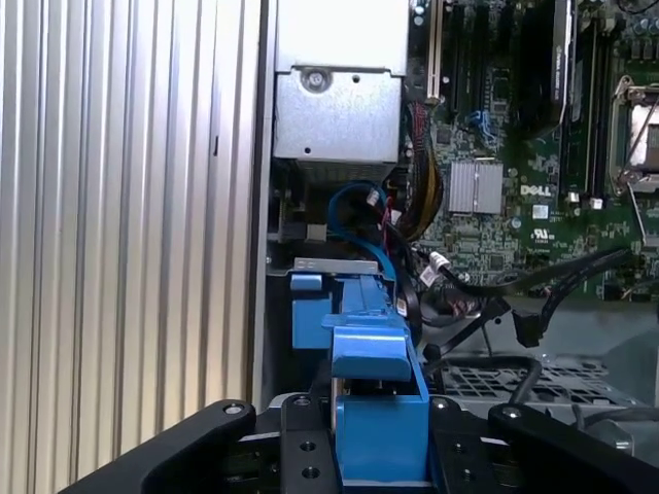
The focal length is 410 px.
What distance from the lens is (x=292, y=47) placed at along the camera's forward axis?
202 millimetres

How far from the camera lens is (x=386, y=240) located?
27.3cm

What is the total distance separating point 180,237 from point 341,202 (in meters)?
0.168

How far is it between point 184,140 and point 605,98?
0.366m

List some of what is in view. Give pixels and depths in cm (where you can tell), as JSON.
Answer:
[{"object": "blue wire", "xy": [334, 212]}, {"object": "black plug", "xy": [527, 327], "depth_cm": 17.1}]

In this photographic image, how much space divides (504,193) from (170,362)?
13.21 inches

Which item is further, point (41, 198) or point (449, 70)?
point (41, 198)

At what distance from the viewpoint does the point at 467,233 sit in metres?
0.350

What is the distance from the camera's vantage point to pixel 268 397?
263mm

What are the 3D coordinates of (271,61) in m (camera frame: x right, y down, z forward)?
(-0.029, -0.094, 0.201)

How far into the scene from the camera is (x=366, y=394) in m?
0.107

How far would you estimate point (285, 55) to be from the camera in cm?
20.2

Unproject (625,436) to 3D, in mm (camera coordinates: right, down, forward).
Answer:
(159, 100, 217)

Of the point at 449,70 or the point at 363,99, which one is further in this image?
the point at 449,70

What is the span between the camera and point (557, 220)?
34.9 cm

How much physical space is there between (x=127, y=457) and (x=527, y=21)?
1.284ft

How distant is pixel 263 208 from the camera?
0.199 m

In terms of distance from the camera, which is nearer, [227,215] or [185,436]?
[185,436]
